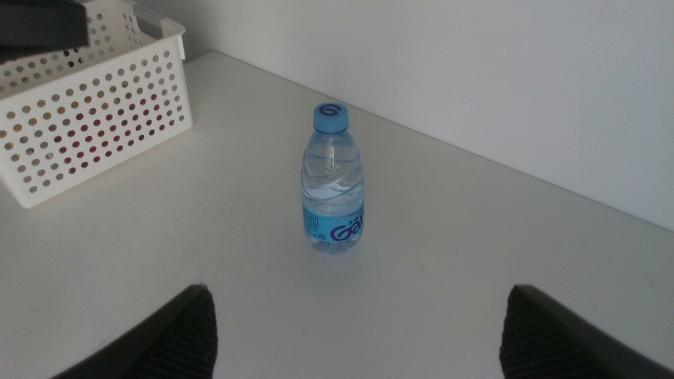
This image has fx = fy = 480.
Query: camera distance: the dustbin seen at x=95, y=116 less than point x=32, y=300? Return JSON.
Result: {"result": false}
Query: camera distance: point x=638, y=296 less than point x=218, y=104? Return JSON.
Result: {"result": true}
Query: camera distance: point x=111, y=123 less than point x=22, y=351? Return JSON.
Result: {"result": false}
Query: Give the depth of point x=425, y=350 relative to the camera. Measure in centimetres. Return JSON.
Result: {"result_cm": 43.2}
